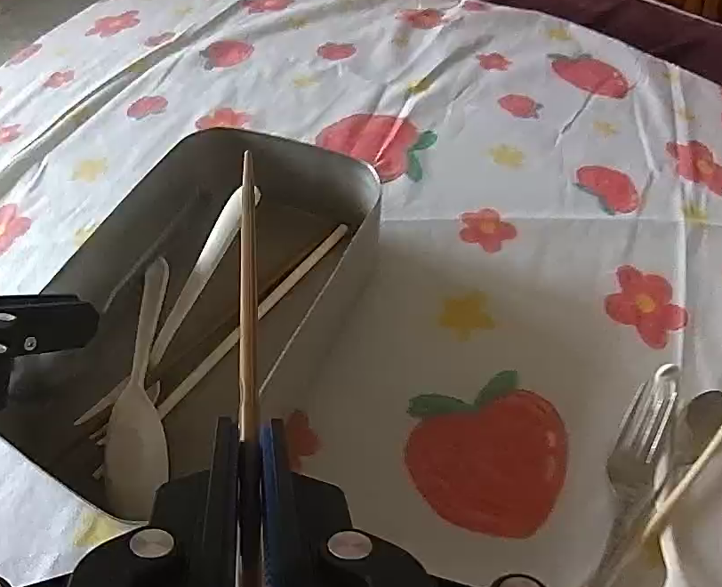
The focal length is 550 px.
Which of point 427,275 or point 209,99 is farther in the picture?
point 209,99

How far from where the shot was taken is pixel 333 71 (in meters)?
0.439

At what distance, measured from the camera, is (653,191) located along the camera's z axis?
14.09 inches

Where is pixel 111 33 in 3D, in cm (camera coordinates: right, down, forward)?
(-26.3, -29.3, 51.2)

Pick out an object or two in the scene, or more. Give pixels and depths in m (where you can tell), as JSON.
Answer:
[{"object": "white spoon", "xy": [139, 432], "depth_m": 0.222}, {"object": "metal tray", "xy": [364, 253], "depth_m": 0.271}, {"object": "brown chopstick", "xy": [248, 280]}]

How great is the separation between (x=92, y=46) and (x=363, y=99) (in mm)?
318

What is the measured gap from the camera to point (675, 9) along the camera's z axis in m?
0.861

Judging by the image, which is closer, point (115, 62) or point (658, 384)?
point (658, 384)

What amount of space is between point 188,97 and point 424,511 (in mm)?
363

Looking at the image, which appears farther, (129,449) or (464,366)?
(464,366)

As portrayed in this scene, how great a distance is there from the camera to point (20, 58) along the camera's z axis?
19.63 inches

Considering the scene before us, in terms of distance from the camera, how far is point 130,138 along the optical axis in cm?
38.5

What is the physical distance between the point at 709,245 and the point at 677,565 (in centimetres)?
22.4

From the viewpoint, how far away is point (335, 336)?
0.900 ft

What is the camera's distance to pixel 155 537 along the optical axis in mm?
75

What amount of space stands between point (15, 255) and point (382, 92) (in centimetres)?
30.1

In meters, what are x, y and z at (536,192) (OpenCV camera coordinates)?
(0.119, -0.066, 0.349)

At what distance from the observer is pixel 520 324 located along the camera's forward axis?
0.286 metres
